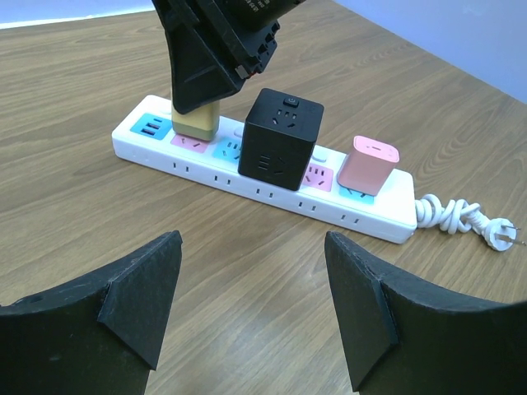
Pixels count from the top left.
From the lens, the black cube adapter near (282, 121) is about 26.0 centimeters away.
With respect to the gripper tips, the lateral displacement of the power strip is 10.7 centimeters to the left.
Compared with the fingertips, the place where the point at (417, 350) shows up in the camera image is lower.
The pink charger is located 17.2 centimeters from the end effector's fingertips.
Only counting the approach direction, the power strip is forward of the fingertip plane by 15.4 centimeters.
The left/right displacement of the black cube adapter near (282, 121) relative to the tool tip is 2.0 centimeters to the right.
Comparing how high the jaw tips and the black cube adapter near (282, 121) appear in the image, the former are lower.
